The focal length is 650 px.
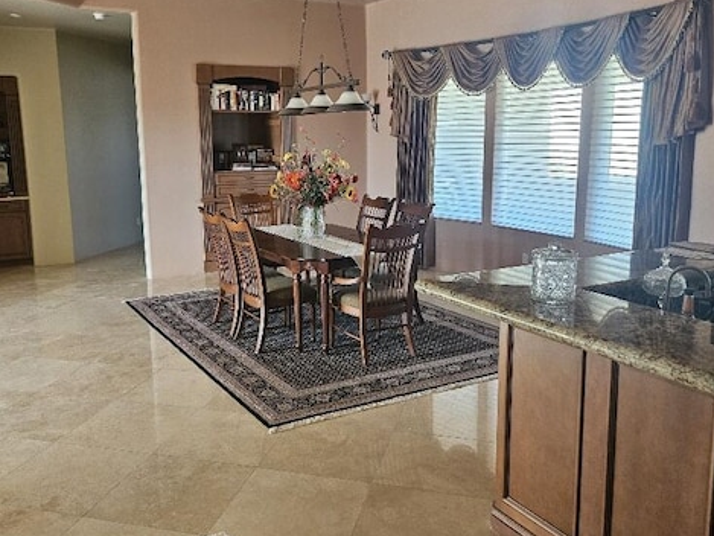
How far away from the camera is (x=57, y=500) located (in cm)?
285

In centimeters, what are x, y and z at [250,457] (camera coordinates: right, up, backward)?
(-53, -93, -324)

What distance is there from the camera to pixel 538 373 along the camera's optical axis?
2411 millimetres

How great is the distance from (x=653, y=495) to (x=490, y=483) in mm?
1079

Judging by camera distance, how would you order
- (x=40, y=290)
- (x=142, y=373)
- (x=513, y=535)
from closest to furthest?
(x=513, y=535) < (x=142, y=373) < (x=40, y=290)

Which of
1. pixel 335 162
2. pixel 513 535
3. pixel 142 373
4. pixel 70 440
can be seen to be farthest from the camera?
pixel 335 162

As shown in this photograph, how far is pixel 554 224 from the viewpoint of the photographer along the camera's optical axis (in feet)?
19.9

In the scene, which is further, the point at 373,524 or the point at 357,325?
the point at 357,325

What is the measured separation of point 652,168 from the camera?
16.2 ft

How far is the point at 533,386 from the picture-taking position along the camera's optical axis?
244 cm

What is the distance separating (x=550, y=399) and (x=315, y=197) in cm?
296

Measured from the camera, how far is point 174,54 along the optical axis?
258 inches

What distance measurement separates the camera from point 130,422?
3.60 metres

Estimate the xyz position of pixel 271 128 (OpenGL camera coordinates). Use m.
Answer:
(-1.00, 1.64, -7.54)

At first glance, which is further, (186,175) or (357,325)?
(186,175)

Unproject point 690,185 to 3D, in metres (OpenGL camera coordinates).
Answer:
(2.36, 0.60, -4.78)

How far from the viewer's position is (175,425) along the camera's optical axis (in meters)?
3.57

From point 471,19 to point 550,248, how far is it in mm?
4655

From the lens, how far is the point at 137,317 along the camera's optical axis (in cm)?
559

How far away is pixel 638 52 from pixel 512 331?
11.1 ft

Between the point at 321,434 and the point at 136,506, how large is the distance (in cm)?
103

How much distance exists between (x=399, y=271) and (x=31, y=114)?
554 centimetres

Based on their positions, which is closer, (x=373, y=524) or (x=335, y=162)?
(x=373, y=524)
